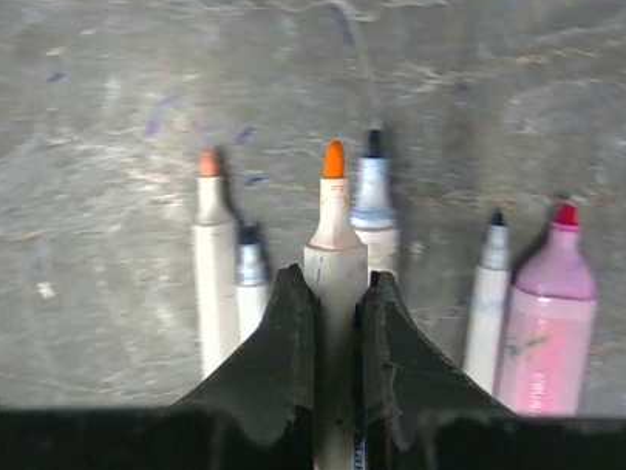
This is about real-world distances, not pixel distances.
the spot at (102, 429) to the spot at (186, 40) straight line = 171 mm
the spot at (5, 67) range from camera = 201 mm
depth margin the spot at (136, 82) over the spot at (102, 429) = 161 mm
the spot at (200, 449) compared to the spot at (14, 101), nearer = The spot at (200, 449)
